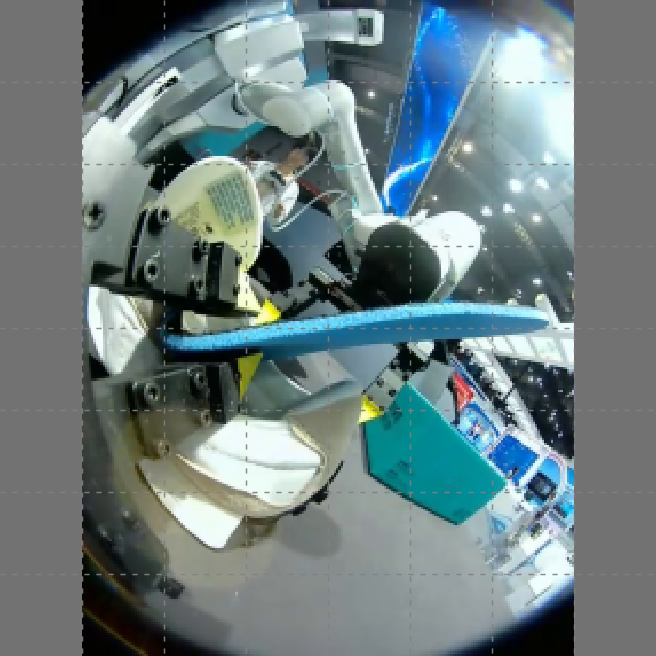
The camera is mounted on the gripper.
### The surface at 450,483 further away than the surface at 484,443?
no

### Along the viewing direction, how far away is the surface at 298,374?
43 cm

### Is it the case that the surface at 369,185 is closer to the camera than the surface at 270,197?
yes

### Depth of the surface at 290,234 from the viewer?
255 cm

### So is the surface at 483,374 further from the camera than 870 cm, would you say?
no

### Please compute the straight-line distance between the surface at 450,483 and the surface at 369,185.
78 cm

